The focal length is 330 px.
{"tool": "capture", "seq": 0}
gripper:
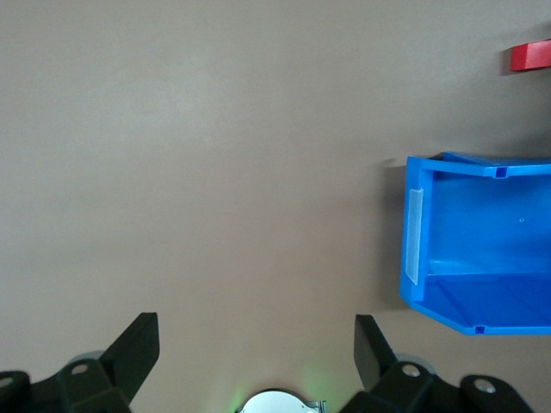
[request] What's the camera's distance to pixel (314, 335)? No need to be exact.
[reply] Somewhere near 62 centimetres.
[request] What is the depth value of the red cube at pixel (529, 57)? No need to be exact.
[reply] That's 45 centimetres.
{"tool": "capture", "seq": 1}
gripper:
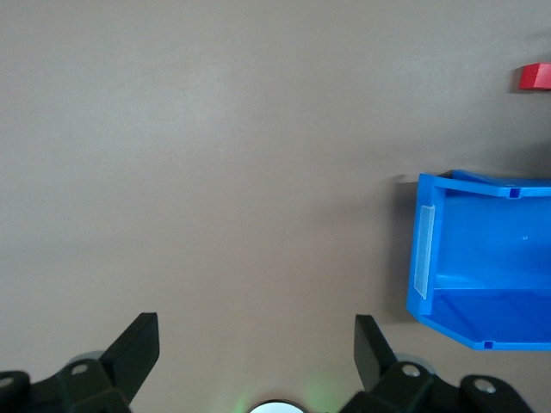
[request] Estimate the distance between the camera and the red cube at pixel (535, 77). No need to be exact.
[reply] About 47 centimetres from the camera.
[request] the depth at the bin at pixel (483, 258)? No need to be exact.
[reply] 57 centimetres.
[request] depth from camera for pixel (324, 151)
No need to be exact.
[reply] Roughly 54 centimetres.
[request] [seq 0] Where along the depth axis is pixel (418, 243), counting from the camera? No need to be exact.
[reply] It's 49 centimetres away.
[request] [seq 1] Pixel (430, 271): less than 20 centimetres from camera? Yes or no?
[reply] no
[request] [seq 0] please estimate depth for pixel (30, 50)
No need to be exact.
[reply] Close to 52 centimetres.
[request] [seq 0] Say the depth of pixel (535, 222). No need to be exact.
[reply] Its depth is about 54 centimetres.
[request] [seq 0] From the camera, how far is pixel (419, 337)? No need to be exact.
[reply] 61 centimetres, roughly.
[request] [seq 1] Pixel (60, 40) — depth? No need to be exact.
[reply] About 51 centimetres.
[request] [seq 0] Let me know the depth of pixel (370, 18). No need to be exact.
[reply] Its depth is about 48 centimetres.
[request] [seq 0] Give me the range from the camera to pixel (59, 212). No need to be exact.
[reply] Close to 59 centimetres.
